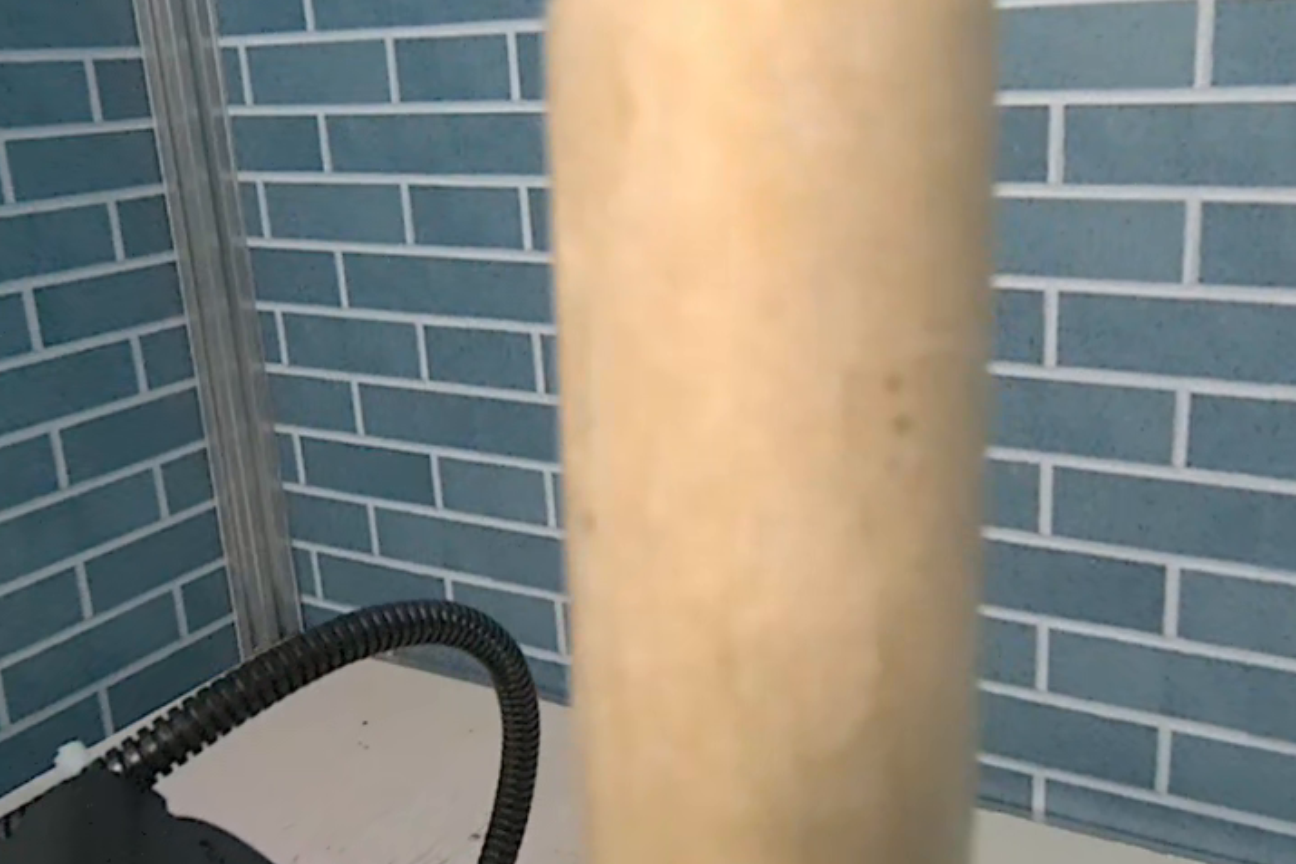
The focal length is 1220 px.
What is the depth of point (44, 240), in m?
0.74
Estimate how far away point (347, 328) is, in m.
0.81
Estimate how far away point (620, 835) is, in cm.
6.4
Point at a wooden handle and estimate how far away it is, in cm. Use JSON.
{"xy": [773, 91], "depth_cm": 5.4}
